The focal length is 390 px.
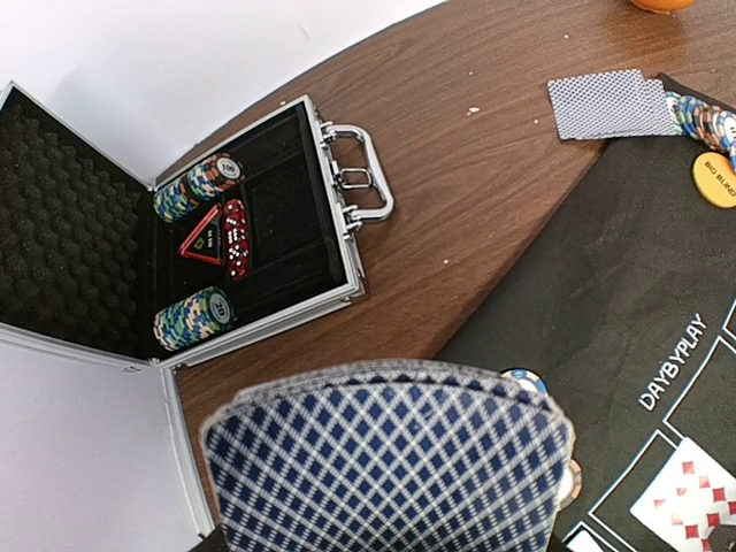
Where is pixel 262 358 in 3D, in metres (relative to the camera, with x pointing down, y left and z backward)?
(0.059, 0.096, -0.306)

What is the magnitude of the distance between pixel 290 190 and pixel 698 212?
33.9cm

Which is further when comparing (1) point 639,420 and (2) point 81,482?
(2) point 81,482

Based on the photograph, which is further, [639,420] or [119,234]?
[119,234]

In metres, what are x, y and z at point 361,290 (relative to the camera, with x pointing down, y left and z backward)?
(0.002, 0.013, -0.274)

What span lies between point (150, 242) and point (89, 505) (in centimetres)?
25.9

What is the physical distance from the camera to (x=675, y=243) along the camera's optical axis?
216 mm

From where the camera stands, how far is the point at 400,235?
0.295 meters

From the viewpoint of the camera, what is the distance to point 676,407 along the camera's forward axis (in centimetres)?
19.2

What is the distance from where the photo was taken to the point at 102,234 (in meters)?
0.302

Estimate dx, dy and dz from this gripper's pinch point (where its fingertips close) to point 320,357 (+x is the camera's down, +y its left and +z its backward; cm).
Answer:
(0.1, 4.6, -19.6)

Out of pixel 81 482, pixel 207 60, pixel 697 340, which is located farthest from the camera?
pixel 207 60

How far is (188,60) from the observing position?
1.110 feet

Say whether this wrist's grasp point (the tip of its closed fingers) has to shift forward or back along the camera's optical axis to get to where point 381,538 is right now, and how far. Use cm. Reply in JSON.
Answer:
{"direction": "back", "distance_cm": 3.4}

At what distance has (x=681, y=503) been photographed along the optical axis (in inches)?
6.72

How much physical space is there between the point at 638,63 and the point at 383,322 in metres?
0.334

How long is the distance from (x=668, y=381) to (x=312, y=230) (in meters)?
0.285

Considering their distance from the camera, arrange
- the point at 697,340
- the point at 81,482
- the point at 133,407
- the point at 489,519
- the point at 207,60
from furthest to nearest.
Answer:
the point at 207,60, the point at 133,407, the point at 81,482, the point at 697,340, the point at 489,519

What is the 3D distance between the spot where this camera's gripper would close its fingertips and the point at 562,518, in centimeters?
18.4

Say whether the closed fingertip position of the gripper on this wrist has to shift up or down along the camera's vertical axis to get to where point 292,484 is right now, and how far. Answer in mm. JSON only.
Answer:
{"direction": "up", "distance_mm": 19}

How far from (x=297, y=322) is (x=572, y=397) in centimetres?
20.3

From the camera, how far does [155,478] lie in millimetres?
307

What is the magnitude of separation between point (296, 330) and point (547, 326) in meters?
0.189

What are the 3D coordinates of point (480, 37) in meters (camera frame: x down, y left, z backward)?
(-0.253, -0.102, -0.327)

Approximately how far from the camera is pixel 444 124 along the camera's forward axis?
31.0 centimetres

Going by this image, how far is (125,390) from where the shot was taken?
0.321 meters
